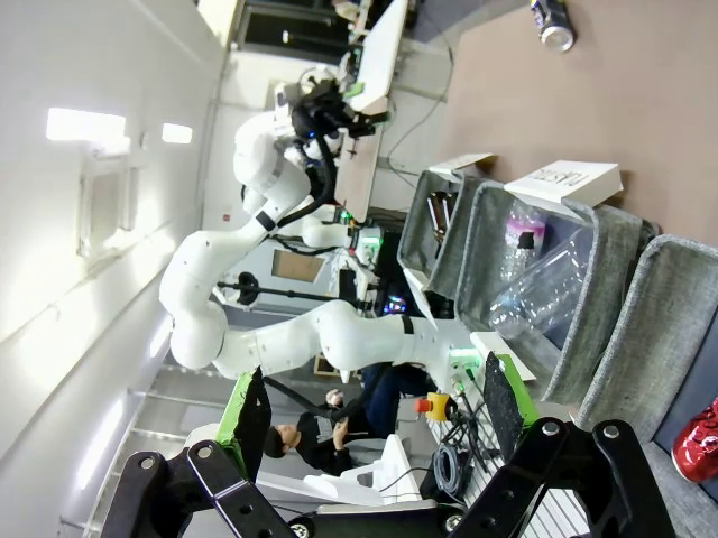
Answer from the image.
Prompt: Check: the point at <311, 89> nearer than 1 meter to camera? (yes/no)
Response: Yes

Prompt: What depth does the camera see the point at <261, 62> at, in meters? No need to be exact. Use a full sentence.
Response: The estimated depth of the point at <261, 62> from the camera is 4.89 meters.

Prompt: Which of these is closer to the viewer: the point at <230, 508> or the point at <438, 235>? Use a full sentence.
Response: In the comparison between the point at <230, 508> and the point at <438, 235>, the closer to the camera is the point at <230, 508>.

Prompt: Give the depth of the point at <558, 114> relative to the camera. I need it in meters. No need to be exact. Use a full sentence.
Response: Measured from the camera, the point at <558, 114> is 0.54 meters away.

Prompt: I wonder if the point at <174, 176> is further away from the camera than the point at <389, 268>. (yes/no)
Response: Yes

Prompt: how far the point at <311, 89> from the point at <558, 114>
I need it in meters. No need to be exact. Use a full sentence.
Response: The segment joining the point at <311, 89> and the point at <558, 114> has a length of 0.46 meters.

